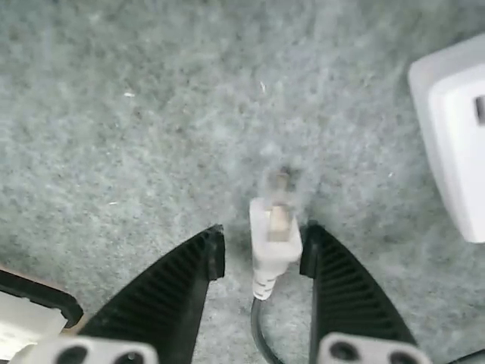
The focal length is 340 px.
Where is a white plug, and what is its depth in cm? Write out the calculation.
Pixel: (276, 244)
Endpoints: (253, 249), (302, 247)
Size in the image = sqrt((302 - 253)^2 + (249 - 247)^2) = 49 px
Actual size ≈ 1.6 cm
Distance from the camera = focal length * actual size / size in the image = 340 * 1.6 / 49 = 11.1 cm
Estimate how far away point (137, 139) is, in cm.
11.1
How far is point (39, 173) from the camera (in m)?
0.124
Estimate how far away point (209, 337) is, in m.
0.164
